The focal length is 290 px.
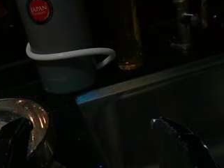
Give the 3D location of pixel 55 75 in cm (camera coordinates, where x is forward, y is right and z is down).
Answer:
(51.3, -10.4, -1.6)

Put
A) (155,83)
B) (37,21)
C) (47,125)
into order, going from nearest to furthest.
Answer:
(47,125)
(37,21)
(155,83)

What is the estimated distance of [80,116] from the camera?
0.44 metres

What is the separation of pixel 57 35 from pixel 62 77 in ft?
0.25

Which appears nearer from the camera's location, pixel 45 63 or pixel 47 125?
pixel 47 125

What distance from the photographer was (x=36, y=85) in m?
0.58

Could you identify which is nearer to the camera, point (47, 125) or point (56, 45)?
point (47, 125)

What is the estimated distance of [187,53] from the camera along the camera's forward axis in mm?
617

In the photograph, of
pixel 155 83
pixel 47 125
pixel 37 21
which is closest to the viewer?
pixel 47 125

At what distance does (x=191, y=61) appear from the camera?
0.60m

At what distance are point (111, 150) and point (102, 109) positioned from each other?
7.5cm

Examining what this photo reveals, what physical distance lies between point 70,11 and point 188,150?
1.387 ft

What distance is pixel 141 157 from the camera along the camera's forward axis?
1.930 ft

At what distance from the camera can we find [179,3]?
0.59 m

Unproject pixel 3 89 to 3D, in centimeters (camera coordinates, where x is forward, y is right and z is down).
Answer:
(59.0, -23.4, 1.1)

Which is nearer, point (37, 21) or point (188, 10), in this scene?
point (37, 21)

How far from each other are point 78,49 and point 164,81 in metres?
0.18

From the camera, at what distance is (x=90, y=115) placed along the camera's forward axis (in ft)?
1.66

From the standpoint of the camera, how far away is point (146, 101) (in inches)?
22.16

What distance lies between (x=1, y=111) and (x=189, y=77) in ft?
1.25

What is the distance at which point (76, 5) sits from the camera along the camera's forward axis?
48.0 cm

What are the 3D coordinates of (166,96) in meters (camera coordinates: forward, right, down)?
(0.573, 0.104, 0.024)

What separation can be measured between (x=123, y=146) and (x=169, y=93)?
5.39 inches
